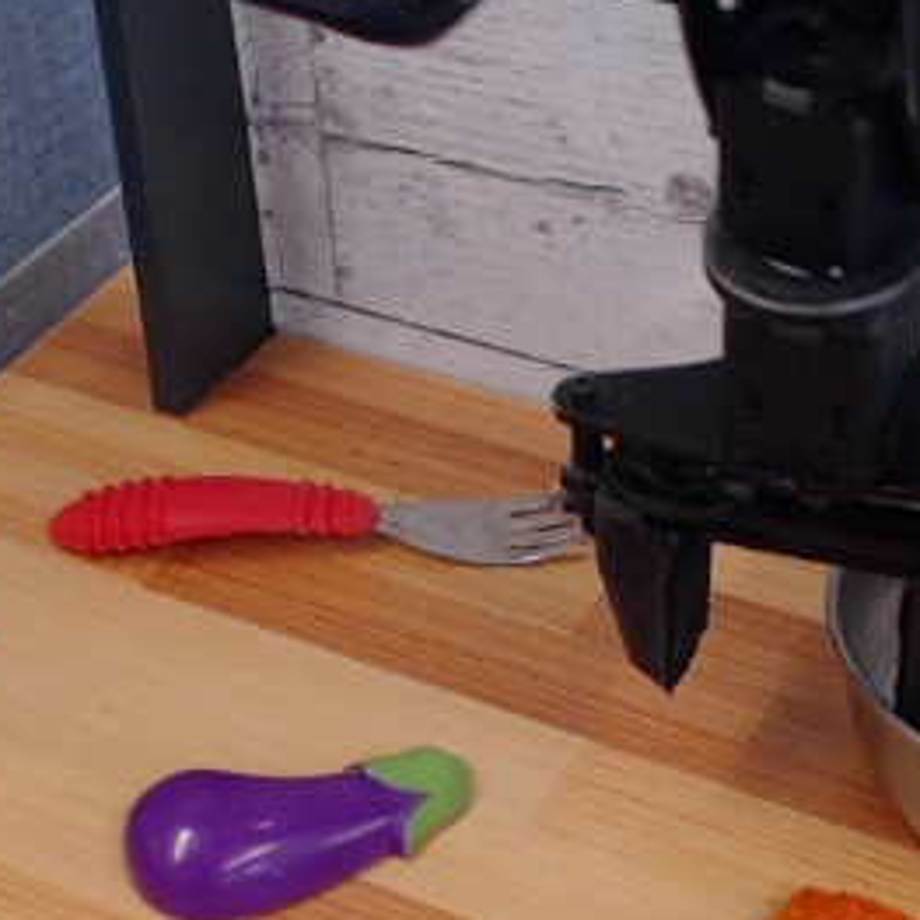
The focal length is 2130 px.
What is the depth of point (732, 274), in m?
0.362
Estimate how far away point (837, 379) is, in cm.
37.5
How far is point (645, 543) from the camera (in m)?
0.419
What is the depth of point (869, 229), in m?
0.350
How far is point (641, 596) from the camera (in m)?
0.431
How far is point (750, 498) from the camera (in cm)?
41.8
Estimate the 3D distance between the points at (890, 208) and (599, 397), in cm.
7.9
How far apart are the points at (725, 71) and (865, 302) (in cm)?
4.4
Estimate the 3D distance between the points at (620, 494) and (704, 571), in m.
0.044
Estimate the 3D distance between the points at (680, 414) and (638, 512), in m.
0.021
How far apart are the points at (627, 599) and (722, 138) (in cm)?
10.9
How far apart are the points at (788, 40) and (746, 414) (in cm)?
6.9
